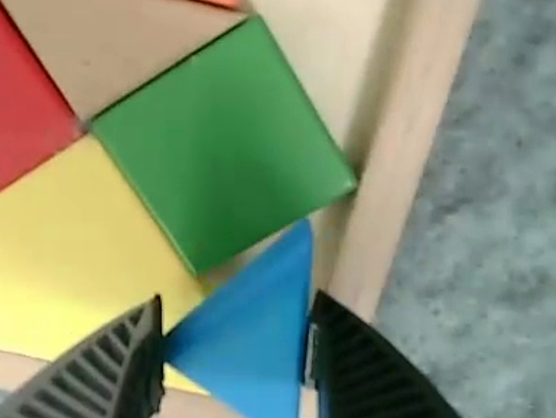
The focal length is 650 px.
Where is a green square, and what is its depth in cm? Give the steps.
Position in the image: (218, 146)
Edges: (143, 204), (308, 98)
Size in the image = √((308 - 143)² + (204 - 98)²) = 196 px
Physical size ≈ 3.6 cm
Depth = focal length · physical size / size in the image = 650 · 3.6 / 196 = 11.9 cm
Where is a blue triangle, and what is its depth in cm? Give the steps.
Position in the image: (257, 334)
Edges: (174, 325), (307, 334)
Size in the image = √((307 - 174)² + (334 - 325)²) = 133 px
Physical size ≈ 2.4 cm
Depth = focal length · physical size / size in the image = 650 · 2.4 / 133 = 11.7 cm
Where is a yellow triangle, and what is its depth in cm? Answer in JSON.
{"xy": [32, 262], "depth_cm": 12.8}
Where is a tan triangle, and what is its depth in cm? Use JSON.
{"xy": [97, 39], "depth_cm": 11.2}
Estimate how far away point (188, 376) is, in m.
0.12
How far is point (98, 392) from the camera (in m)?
0.10
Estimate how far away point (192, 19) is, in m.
0.11
